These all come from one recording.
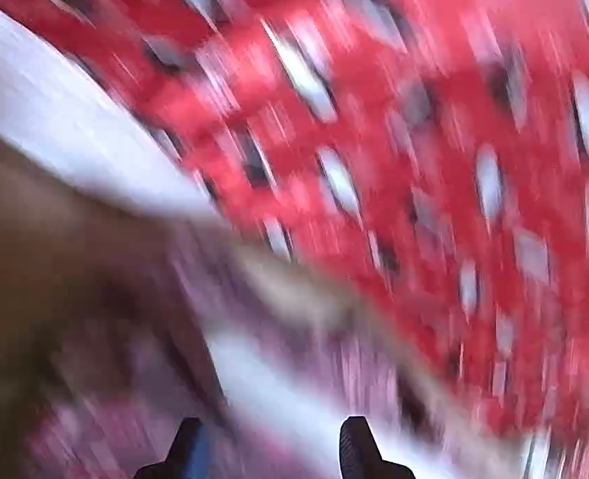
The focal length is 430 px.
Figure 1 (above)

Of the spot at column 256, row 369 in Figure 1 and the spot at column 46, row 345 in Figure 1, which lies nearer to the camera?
The spot at column 46, row 345 in Figure 1
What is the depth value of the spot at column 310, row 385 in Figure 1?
21.7 cm
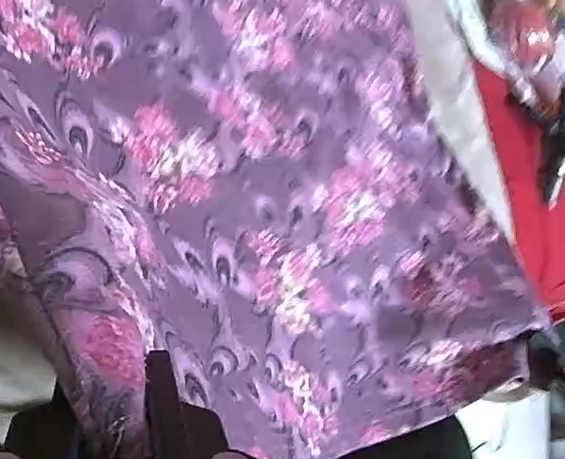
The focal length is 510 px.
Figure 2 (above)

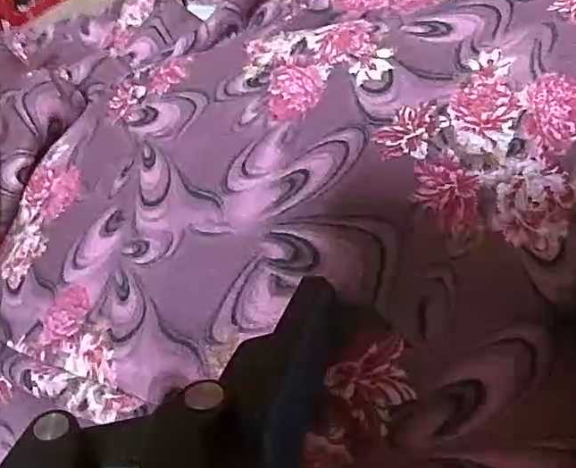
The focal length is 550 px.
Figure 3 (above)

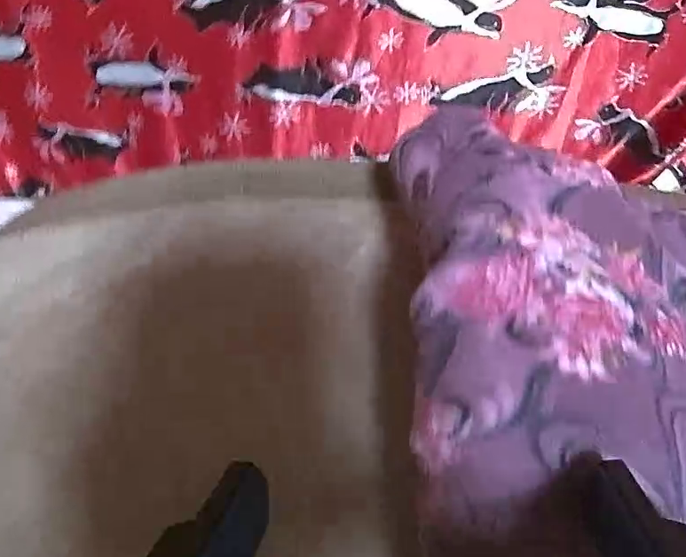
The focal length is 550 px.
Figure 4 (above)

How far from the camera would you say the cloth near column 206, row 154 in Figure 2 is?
27.3 cm
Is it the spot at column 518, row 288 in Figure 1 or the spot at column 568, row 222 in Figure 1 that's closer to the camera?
The spot at column 568, row 222 in Figure 1
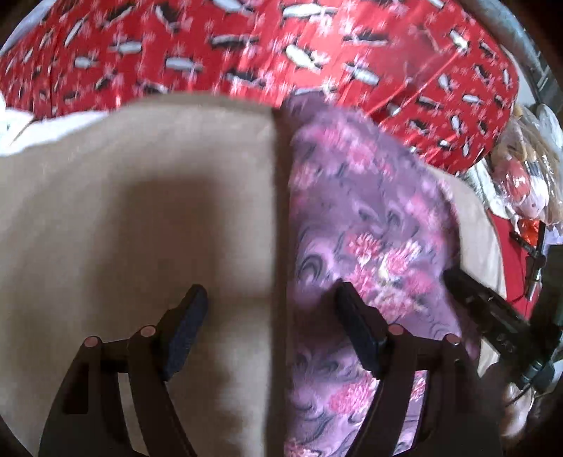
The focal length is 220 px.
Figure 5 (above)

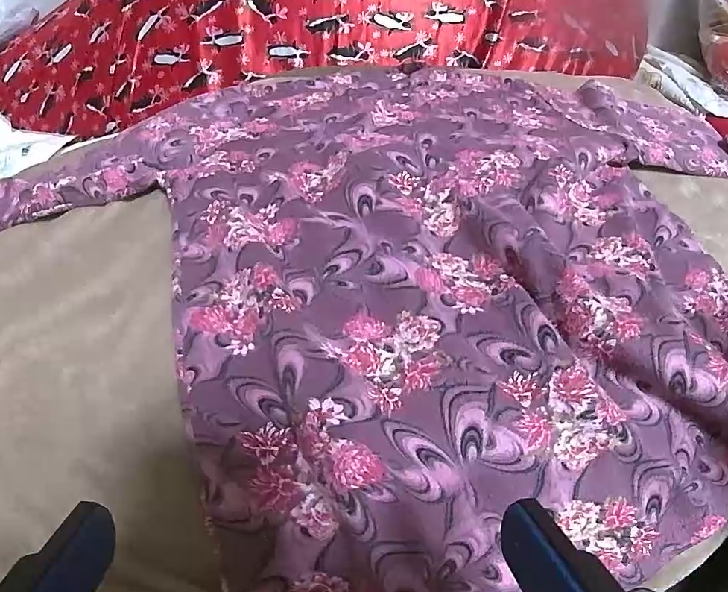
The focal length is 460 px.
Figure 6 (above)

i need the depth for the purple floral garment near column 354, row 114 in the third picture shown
15.5 cm
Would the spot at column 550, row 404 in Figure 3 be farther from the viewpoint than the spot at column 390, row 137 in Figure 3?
No
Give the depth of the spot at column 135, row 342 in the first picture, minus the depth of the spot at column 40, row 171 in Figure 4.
-14.2 cm
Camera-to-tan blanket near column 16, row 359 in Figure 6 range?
23.8 cm
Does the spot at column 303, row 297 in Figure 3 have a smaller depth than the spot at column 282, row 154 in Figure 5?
Yes
